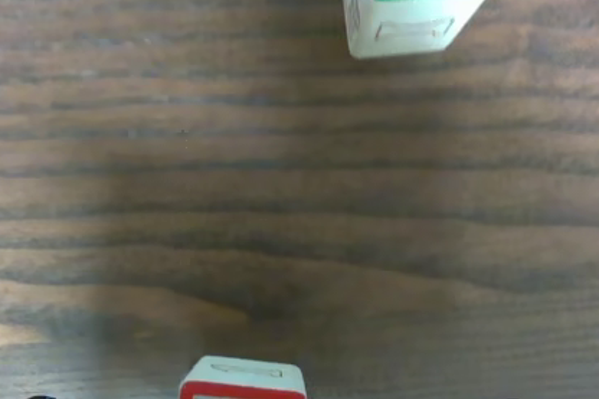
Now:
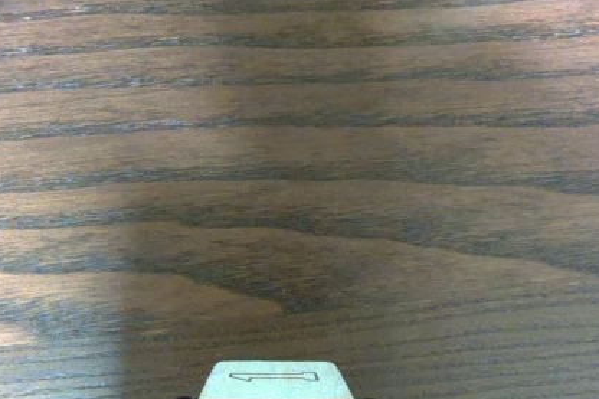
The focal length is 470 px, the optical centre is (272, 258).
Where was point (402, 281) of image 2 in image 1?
[348, 296]
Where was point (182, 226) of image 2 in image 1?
[168, 249]
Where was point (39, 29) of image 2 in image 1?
[58, 90]
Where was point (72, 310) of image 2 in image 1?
[78, 315]
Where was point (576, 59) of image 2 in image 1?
[492, 116]
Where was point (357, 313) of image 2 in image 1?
[311, 321]
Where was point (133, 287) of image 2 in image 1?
[127, 297]
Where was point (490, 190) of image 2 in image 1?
[421, 222]
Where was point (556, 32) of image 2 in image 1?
[475, 94]
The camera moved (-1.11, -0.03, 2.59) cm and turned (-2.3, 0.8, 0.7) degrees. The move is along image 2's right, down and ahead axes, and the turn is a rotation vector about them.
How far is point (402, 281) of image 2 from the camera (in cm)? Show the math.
Same point in image 1: (348, 296)
Lens distortion: small
With the camera's turn undone = (348, 296) rotated by (2.3, -0.8, -0.7) degrees = (341, 276)
Disparity in x = 341 - 402 = -61 px
Pixels from centre = 341 - 272 = 69 px
Depth = (focal length * move right - pixels from centre * move ahead) / disparity = (470 * (-1.11) - 69 * 2.59) / (-61) = (-521.7 - 178.71) / (-61) = -700.41 / (-61) = 11.5 cm
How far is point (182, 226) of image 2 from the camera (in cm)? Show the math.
Same point in image 1: (168, 249)
Lens distortion: small
With the camera's turn undone = (168, 249) rotated by (2.3, -0.8, -0.7) degrees = (161, 231)
Disparity in x = 161 - 182 = -21 px
Pixels from centre = 161 - 272 = -111 px
Depth = (focal length * move right - pixels from centre * move ahead) / disparity = (470 * (-1.11) - (-111) * 2.59) / (-21) = (-521.7 - (-287.49)) / (-21) = -234.21 / (-21) = 11.2 cm
